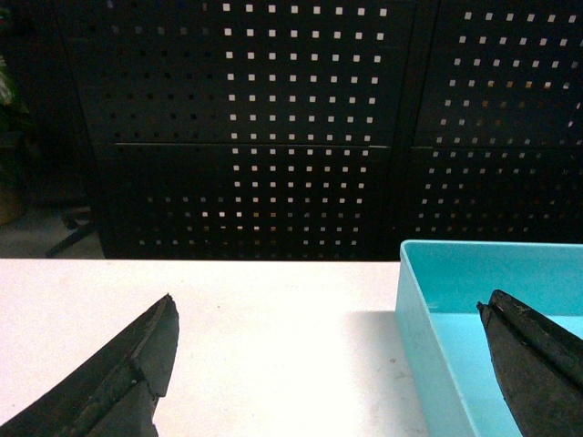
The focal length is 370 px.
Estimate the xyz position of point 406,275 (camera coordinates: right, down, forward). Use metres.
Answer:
(0.108, 0.048, 0.373)

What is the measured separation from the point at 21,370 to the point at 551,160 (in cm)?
95.0

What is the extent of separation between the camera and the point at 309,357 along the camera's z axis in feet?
1.281

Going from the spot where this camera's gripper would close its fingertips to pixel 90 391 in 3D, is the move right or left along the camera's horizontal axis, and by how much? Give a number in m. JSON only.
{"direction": "left", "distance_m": 0.046}

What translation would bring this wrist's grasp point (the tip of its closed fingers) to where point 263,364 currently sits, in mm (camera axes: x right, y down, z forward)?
(-46, 120, 282)

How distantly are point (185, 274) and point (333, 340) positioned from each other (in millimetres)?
226

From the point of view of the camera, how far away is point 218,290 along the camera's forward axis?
1.571 feet

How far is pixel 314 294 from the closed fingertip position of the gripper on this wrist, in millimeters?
381

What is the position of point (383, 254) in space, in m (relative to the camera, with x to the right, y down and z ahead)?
(0.196, 0.063, 0.869)

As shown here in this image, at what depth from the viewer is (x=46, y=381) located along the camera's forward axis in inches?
14.09

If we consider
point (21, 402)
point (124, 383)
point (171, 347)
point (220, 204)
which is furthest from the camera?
point (220, 204)

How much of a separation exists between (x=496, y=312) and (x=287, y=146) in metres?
0.655

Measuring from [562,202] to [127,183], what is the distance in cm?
94.8

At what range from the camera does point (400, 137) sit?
0.726 metres

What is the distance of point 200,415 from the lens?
1.092 feet

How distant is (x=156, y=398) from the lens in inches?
3.45

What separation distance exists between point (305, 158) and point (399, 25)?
0.930 ft

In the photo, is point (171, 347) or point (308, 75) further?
point (308, 75)

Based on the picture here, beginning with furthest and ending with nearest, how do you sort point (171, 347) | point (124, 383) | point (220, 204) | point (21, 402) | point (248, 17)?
1. point (220, 204)
2. point (248, 17)
3. point (21, 402)
4. point (171, 347)
5. point (124, 383)

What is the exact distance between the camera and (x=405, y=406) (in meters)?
0.335

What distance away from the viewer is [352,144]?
728 millimetres

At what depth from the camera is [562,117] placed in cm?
72.5

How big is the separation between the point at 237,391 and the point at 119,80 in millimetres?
565

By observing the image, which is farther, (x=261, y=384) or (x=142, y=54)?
(x=142, y=54)

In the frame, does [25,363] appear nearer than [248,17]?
Yes

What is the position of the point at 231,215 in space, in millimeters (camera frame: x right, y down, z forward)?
(-146, -27, 795)

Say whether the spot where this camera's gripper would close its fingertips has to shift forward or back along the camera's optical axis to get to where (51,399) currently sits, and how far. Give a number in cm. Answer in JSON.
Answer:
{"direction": "back", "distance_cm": 3.6}
